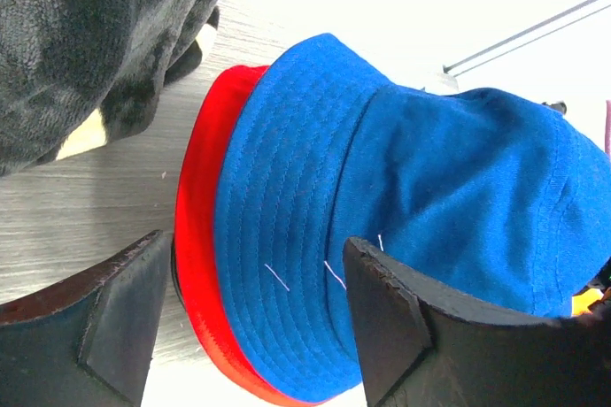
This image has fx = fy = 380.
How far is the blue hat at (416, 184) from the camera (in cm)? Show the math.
Physical size ≈ 16.0 cm
Opposite edges: (216, 254), (575, 129)
Size in the image = √((575 − 216)² + (254 − 129)²) = 380 px
Depth = focal length × physical size / size in the image = 380 × 16.0 / 380 = 16.0 cm
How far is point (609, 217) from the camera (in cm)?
15.7
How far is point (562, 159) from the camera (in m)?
0.144
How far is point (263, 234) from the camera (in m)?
0.179
